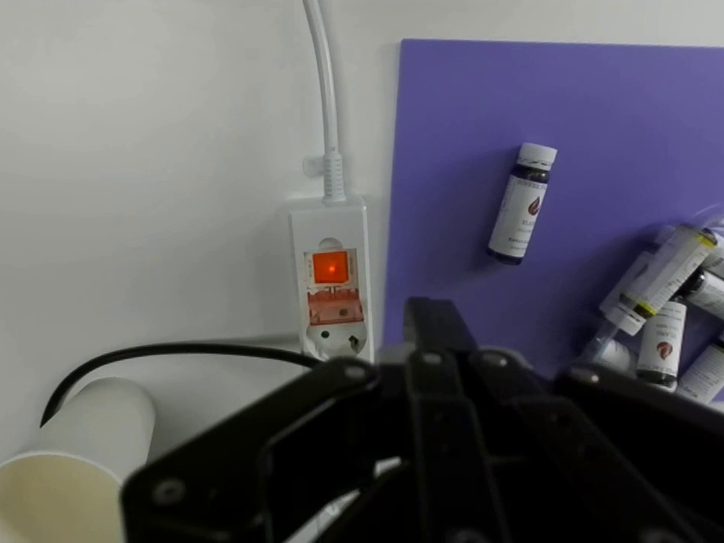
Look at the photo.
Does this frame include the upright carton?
No
depth from camera for pixel (262, 99)
Approx. 34.7 centimeters
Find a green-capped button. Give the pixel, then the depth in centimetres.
Green-capped button not found
Could you estimate how far the power button at (330, 267) is from the camera?
Approx. 34.9 centimeters
